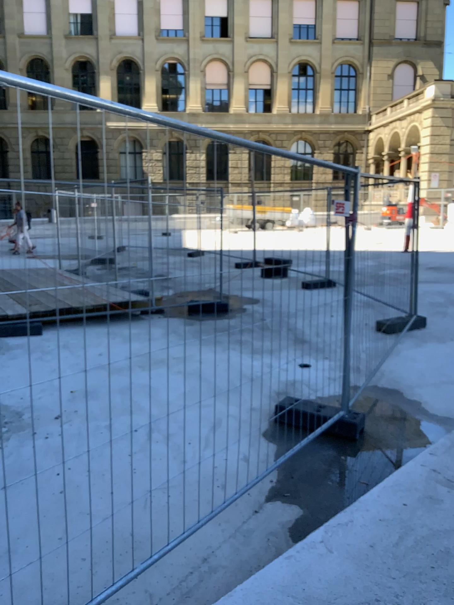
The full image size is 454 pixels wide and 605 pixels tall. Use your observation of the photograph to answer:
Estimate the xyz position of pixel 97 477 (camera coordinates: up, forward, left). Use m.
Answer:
(-1.11, 3.21, 0.83)

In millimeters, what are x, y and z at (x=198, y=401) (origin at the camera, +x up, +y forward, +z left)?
(-893, 4500, 259)

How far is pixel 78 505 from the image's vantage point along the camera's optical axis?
2.90m

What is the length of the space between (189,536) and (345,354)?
1673mm

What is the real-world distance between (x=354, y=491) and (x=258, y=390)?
70.5 inches

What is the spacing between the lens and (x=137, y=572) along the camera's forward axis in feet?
7.74

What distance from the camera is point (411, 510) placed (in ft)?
8.66

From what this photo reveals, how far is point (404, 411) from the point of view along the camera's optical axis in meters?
4.29

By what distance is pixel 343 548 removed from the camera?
7.58 ft

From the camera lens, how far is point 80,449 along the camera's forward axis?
362 cm

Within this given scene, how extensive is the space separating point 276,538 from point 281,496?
405 millimetres

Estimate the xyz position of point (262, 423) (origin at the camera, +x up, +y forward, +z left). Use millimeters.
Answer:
(-973, 4051, -274)

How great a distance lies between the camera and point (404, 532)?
8.04 ft

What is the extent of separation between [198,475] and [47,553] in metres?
1.04

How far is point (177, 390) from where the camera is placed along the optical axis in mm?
4812

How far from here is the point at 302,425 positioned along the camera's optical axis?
12.9 ft
